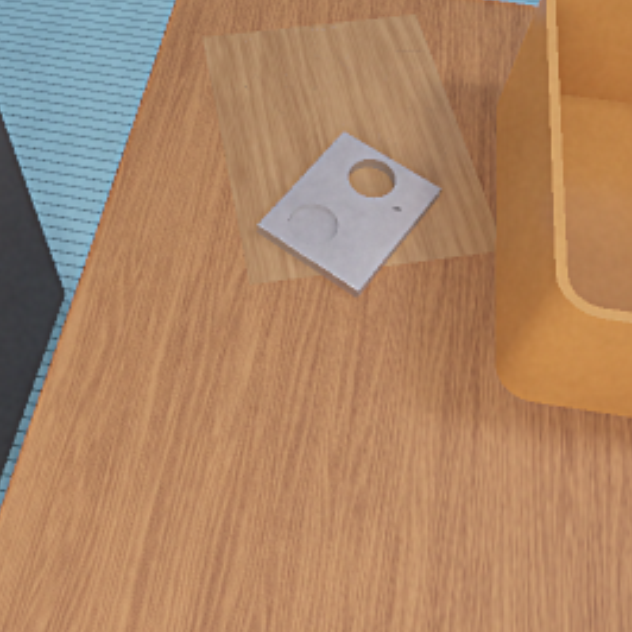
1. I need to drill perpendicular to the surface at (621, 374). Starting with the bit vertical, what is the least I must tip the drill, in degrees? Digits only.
90
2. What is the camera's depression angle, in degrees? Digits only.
63
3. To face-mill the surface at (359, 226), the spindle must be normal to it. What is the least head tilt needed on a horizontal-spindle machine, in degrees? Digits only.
90
